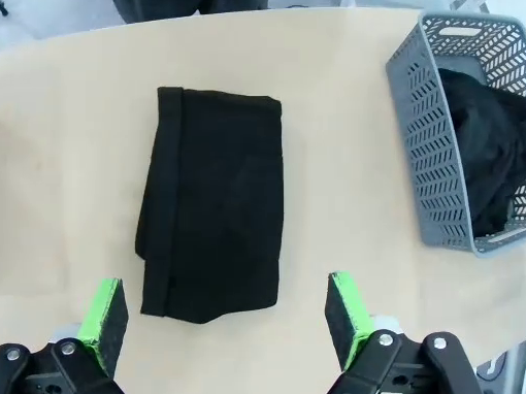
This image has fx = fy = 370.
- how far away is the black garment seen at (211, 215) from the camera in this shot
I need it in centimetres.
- From the lens, the black garment seen at (211, 215) is about 41.8 cm away.
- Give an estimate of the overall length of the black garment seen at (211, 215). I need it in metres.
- The actual length of the black garment seen at (211, 215) is close to 0.265 m.
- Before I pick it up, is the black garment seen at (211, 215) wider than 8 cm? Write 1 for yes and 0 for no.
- 1
